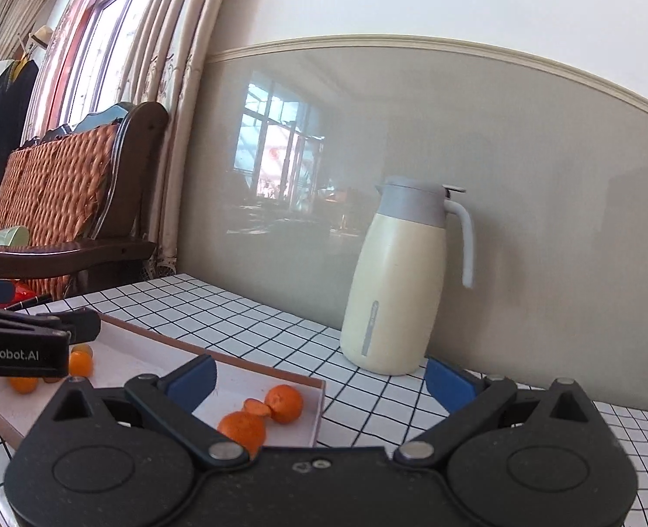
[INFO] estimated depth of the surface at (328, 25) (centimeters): 56
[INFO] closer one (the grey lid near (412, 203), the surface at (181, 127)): grey lid near (412, 203)
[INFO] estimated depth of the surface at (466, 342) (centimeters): 51
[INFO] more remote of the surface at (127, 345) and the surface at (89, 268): surface at (89, 268)
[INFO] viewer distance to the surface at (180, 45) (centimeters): 63
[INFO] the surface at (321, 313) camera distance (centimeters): 61
